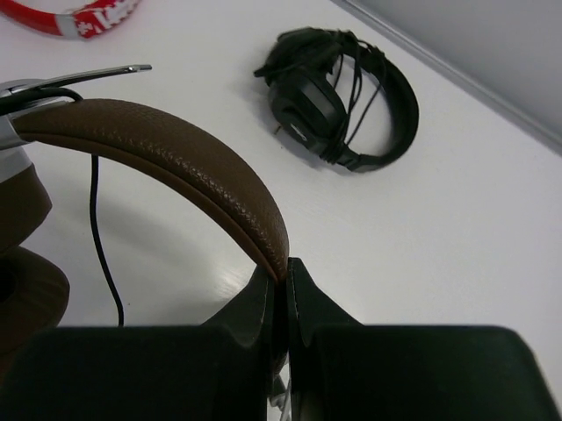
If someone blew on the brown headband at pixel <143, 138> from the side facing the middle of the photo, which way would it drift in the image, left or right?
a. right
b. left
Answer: b.
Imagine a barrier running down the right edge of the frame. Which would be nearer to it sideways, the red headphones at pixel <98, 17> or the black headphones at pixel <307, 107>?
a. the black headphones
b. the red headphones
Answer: a.
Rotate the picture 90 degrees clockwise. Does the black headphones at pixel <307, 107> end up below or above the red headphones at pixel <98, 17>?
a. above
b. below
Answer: b.
